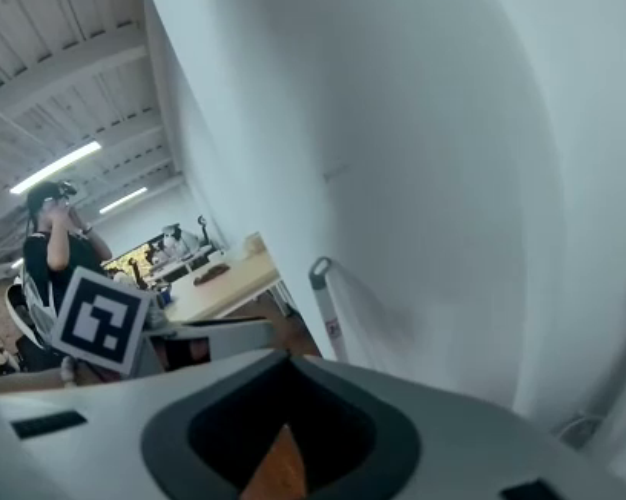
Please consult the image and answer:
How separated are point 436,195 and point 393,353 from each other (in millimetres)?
247

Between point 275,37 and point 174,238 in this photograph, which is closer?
point 275,37

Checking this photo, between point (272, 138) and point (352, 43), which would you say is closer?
point (352, 43)

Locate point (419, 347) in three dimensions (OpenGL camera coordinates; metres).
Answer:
(0.124, -0.113, -0.250)

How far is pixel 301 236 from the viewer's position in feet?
1.19

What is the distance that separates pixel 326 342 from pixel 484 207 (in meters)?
0.53

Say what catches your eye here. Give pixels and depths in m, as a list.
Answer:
- broom (326,296): 0.320 m

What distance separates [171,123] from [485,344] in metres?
3.57

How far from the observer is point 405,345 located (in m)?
0.27

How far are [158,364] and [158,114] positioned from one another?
406.3 cm

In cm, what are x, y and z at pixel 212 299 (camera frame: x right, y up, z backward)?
(-42.2, -21.7, -91.9)

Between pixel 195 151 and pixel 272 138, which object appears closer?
pixel 272 138

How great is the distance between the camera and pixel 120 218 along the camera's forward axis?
14.838 feet

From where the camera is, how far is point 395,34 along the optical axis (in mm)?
100

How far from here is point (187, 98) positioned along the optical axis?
58.55 inches

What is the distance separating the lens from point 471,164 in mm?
115

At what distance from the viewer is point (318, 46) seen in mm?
143

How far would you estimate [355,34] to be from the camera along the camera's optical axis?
11.7 cm
